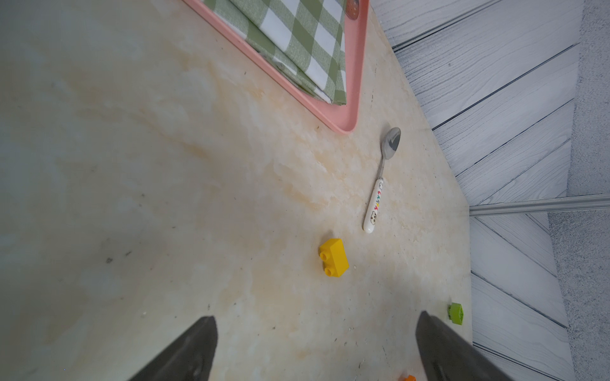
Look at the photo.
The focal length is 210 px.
[INFO] direct distance the point at [269, 225]–the yellow brick at [333, 257]: 0.074 m
[INFO] the yellow brick at [333, 257] range from camera: 0.213 m
[INFO] the point at [269, 225] observed depth: 0.180 m
[INFO] viewer distance to the point at [166, 293]: 0.125 m
[INFO] straight-line distance the point at [448, 269] to the point at [166, 293]: 0.612 m
[INFO] d_depth(the point at [448, 269], the point at [62, 303]): 0.447 m
